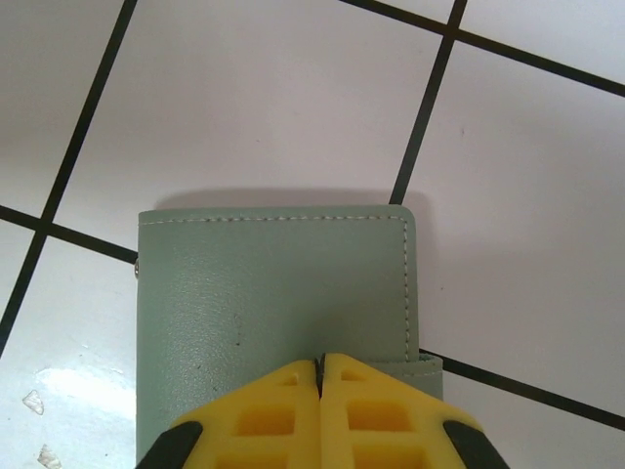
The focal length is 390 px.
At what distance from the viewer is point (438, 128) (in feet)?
0.396

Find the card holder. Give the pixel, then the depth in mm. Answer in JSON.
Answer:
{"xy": [273, 284], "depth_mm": 101}

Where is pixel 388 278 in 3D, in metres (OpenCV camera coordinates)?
(0.020, 0.011, 0.102)

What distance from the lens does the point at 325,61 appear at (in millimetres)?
121

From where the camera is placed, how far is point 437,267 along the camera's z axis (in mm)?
118

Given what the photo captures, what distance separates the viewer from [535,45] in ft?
0.403

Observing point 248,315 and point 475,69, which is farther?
point 475,69

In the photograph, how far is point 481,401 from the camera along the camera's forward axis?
0.381 feet

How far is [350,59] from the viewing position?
0.121 m

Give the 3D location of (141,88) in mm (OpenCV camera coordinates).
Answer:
(-53, -47, 120)

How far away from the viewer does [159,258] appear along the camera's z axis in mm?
103

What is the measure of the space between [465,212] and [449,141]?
0.075ft

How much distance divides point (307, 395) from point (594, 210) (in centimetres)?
10.9

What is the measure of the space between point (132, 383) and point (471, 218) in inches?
4.50

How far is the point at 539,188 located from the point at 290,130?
0.080 meters

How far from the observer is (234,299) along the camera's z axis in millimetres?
101

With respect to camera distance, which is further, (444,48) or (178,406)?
(444,48)
